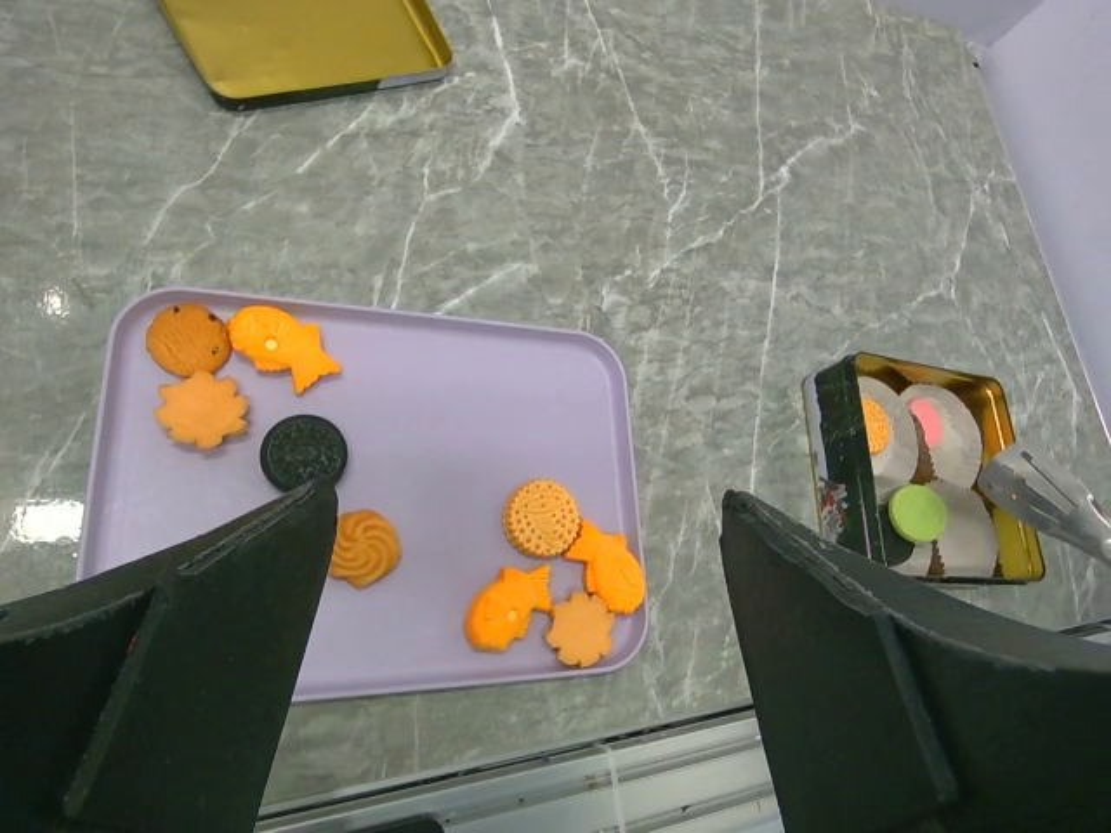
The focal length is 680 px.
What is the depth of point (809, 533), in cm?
11.4
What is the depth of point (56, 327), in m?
0.35
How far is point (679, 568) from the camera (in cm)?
45.8
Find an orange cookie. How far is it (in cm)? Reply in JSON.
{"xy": [186, 337], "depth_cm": 36.8}
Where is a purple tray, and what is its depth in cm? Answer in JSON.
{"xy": [453, 408], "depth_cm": 42.5}
